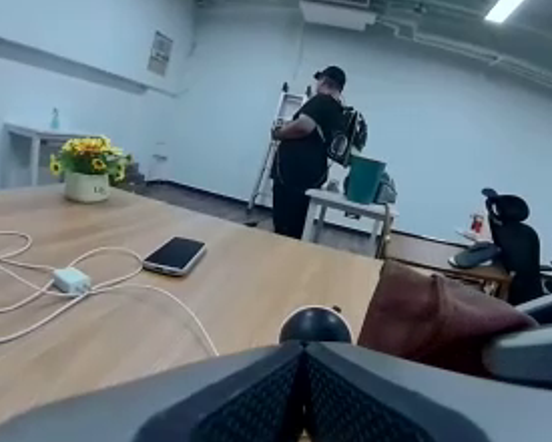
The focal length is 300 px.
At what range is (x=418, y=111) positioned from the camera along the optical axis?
3.60 m

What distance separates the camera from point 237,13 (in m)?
3.98

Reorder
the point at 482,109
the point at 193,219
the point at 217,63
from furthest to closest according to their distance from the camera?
the point at 217,63 → the point at 482,109 → the point at 193,219

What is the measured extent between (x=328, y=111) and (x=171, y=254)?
161.6cm

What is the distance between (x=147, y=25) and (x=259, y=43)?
1577 mm

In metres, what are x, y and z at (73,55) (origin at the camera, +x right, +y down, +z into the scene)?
(-2.053, -1.603, 2.497)

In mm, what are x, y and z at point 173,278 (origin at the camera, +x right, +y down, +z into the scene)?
(-171, 96, 498)

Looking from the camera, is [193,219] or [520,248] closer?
[193,219]

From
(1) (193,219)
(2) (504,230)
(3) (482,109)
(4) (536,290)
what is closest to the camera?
(1) (193,219)

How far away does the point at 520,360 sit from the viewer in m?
0.14

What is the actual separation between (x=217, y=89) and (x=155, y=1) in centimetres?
148.9

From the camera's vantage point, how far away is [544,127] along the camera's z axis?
3185 millimetres

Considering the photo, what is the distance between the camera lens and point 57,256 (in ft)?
1.51

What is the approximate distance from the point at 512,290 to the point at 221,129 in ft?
13.09

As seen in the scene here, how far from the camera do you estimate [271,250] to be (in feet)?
2.39

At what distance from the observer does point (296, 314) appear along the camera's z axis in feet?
0.88

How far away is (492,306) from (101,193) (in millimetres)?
900

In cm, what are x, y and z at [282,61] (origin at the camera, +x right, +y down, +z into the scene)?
(6.1, -225.2, 394.6)

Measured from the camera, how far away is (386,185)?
2.00 m

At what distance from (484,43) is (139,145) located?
15.896ft

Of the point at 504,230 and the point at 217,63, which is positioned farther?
the point at 217,63

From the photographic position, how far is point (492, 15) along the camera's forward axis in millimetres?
2166

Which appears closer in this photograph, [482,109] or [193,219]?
[193,219]
